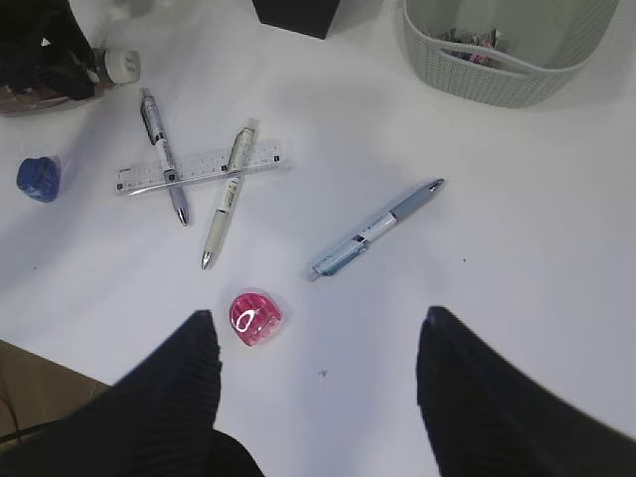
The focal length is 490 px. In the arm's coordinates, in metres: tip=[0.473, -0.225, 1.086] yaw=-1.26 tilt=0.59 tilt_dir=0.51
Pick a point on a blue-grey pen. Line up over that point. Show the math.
Blue-grey pen: pixel (356, 245)
Spot straight below the gripper: (357, 302)
Gap right in the image ≈ 0.000 m
Gap up in the image ≈ 0.047 m
Image right, in the arm's axes = (cos(yaw), sin(yaw)) = (cos(-1.26), sin(-1.26)) = (0.306, -0.952)
Image up, in the arm's axes = (-sin(yaw), cos(yaw)) = (0.952, 0.306)
Move = gap right × image right + gap up × image up = 0.000 × (0.306, -0.952) + 0.047 × (0.952, 0.306) = (0.045, 0.014) m
New position = tip + move = (0.473, -0.225) + (0.045, 0.014) = (0.518, -0.211) m
Distance to move = √(0.045² + 0.014²) = 0.047 m
Lined up to begin with (within 0.02 m)? 0.047 ≥ 0.02, so no
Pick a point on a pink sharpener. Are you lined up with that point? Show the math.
Pink sharpener: pixel (254, 315)
Spot straight below the gripper: (357, 302)
Gap right in the image ≈ -0.085 m
Gap up in the image ≈ -0.010 m
Image right, in the arm's axes = (cos(yaw), sin(yaw)) = (cos(-1.26), sin(-1.26)) = (0.306, -0.952)
Image up, in the arm's axes = (-sin(yaw), cos(yaw)) = (0.952, 0.306)
Move = gap right × image right + gap up × image up = -0.085 × (0.306, -0.952) + (-0.010) × (0.952, 0.306) = (-0.036, 0.078) m
New position = tip + move = (0.473, -0.225) + (-0.036, 0.078) = (0.437, -0.147) m
Distance to move = √((-0.036)² + 0.078²) = 0.086 m
Lined up (within 0.02 m)? 0.086 ≥ 0.02, so no
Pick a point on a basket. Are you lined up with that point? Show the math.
Basket: pixel (551, 37)
Spot straight below the gripper: (357, 302)
Gap right in the image ≈ 0.182 m
Gap up in the image ≈ 0.238 m
Image right, in the arm's axes = (cos(yaw), sin(yaw)) = (cos(-1.26), sin(-1.26)) = (0.306, -0.952)
Image up, in the arm's axes = (-sin(yaw), cos(yaw)) = (0.952, 0.306)
Move = gap right × image right + gap up × image up = 0.182 × (0.306, -0.952) + 0.238 × (0.952, 0.306) = (0.282, -0.100) m
New position = tip + move = (0.473, -0.225) + (0.282, -0.100) = (0.755, -0.325) m
Distance to move = √(0.282² + (-0.100)²) = 0.299 m
Lined up (within 0.02 m)? 0.299 ≥ 0.02, so no
